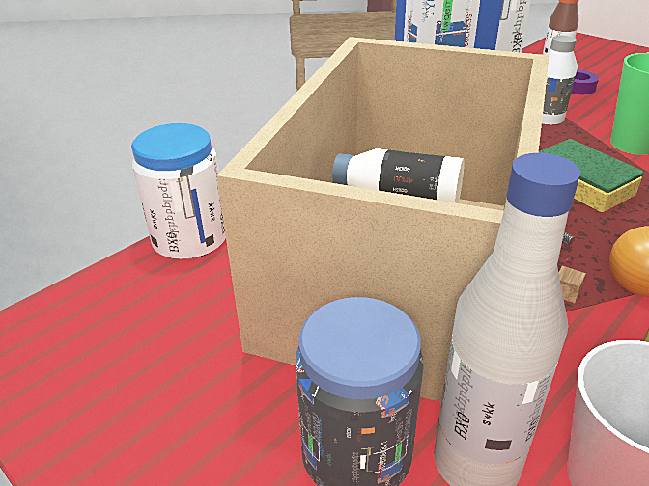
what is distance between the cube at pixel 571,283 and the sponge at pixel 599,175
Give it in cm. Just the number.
19
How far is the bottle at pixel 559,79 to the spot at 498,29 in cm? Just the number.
12
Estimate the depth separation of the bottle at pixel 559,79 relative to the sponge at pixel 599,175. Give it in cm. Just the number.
14
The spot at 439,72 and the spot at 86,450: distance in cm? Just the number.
46
